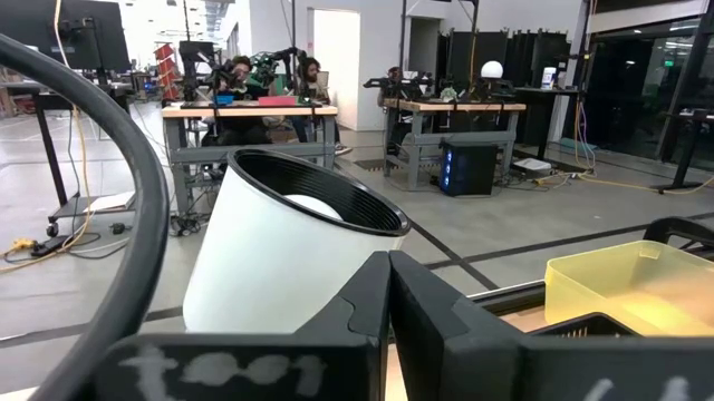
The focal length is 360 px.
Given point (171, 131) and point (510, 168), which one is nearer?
point (171, 131)

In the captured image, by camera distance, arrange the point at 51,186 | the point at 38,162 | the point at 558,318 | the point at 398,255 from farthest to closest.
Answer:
the point at 38,162 → the point at 51,186 → the point at 558,318 → the point at 398,255

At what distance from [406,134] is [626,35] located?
135.68 inches

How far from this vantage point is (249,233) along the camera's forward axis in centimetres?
15.5

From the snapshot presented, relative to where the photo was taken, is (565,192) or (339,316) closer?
(339,316)

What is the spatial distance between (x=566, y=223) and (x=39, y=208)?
13.826 feet

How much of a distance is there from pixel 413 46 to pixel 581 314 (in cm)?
562.9

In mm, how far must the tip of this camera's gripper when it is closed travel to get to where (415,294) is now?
32

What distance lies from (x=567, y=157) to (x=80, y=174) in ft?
18.381

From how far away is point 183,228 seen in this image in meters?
2.651

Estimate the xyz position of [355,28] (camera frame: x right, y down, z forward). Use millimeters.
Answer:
(-61, -2707, 5536)

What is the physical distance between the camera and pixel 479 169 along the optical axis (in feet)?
11.326

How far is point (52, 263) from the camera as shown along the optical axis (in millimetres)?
2174

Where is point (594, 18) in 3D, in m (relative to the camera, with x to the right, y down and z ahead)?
(3.191, -2.528, 4.856)

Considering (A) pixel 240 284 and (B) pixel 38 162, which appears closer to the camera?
(A) pixel 240 284

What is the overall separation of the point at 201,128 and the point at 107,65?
2.627 feet

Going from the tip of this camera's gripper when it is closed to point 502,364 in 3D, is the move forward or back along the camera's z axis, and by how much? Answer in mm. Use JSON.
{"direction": "back", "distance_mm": 67}

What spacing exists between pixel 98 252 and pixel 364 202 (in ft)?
8.855

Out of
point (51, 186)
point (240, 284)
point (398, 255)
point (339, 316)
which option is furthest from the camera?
point (51, 186)

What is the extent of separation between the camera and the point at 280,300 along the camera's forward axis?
0.155 m

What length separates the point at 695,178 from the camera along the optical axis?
4026mm

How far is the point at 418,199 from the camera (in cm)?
337.7

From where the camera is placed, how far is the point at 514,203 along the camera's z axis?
333.0cm

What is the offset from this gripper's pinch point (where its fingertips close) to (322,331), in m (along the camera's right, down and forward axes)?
(-0.016, 0.002, -0.049)

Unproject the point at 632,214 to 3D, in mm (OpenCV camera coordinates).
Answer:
(2378, 90, 3118)

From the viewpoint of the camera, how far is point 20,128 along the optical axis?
4447 millimetres

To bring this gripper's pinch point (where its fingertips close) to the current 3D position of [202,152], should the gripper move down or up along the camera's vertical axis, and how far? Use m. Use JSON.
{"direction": "up", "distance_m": 0.415}
